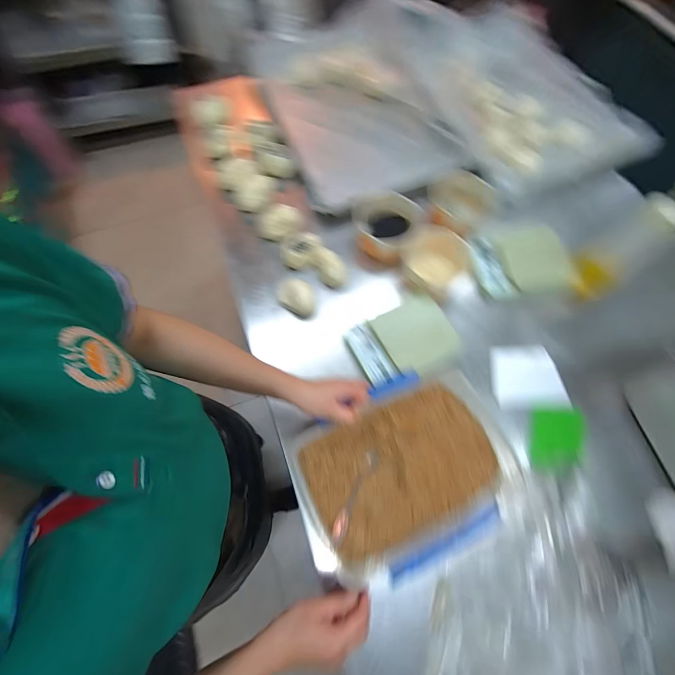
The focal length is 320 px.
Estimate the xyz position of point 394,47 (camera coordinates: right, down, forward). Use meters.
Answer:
(0.142, -0.732, 0.834)

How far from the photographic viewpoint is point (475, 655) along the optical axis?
43.6 cm

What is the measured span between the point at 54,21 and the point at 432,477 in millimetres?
2953

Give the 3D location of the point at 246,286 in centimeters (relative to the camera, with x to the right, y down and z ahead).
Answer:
(-19.3, -10.8, 67.3)

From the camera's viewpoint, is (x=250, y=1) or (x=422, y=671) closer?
(x=422, y=671)

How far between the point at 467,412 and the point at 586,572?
0.240m

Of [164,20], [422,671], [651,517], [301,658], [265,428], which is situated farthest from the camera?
[164,20]

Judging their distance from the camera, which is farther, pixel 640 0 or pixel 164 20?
pixel 164 20

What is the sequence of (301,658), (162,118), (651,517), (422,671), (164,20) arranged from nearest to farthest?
(301,658) < (422,671) < (651,517) < (164,20) < (162,118)

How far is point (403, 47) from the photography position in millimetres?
824

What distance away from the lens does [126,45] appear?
1835mm

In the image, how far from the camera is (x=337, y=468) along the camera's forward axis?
0.498 m

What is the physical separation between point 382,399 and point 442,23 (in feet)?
2.868

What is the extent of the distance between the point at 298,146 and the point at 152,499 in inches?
36.17

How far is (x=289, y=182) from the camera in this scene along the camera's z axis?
80.7cm

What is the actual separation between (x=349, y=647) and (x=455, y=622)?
0.198 m

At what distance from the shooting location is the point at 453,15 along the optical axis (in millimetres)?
770

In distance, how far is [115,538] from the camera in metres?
0.197

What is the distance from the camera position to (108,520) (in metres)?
0.196

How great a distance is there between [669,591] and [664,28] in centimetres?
220.6

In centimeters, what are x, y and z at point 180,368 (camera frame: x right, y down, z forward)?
(-21.4, 4.2, 42.5)

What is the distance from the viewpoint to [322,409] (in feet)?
1.505

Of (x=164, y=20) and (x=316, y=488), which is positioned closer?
(x=316, y=488)
